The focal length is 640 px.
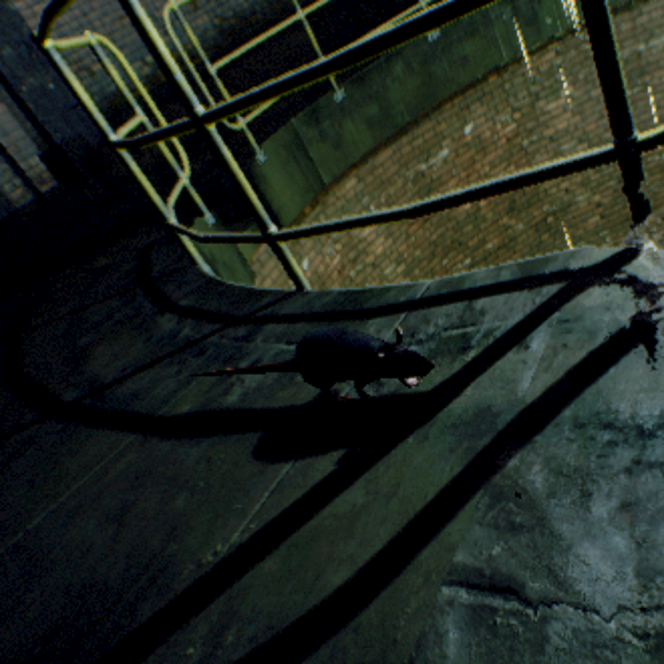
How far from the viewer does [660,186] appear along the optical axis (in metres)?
8.95

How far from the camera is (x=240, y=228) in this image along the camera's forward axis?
21.7 ft

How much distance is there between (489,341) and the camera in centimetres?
175

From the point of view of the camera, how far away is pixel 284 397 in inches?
82.3

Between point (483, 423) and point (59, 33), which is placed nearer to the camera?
point (483, 423)

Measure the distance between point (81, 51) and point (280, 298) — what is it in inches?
309

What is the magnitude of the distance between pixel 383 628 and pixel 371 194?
7.36 meters

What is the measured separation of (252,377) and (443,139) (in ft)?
22.7

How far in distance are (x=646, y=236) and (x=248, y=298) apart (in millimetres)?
1797

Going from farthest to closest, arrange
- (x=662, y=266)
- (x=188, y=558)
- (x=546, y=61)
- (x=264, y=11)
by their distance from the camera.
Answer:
1. (x=264, y=11)
2. (x=546, y=61)
3. (x=662, y=266)
4. (x=188, y=558)

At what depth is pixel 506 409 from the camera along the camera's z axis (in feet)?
4.80

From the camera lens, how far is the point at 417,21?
6.03ft

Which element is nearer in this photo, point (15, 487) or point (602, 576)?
point (602, 576)

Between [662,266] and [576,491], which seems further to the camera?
[662,266]

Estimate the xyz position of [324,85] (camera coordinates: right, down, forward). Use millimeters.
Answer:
(17, -2703, 8119)

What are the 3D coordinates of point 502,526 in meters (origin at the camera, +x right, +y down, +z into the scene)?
(0.33, 0.38, 1.18)

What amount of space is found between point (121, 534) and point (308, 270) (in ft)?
18.3

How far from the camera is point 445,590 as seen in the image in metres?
1.11

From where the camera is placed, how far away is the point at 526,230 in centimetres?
922

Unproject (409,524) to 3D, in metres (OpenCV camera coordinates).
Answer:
(0.16, 0.41, 1.30)

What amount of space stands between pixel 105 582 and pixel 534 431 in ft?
3.87

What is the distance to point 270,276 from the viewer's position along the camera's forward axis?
6.78 metres

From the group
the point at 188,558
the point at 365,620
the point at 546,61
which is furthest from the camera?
the point at 546,61
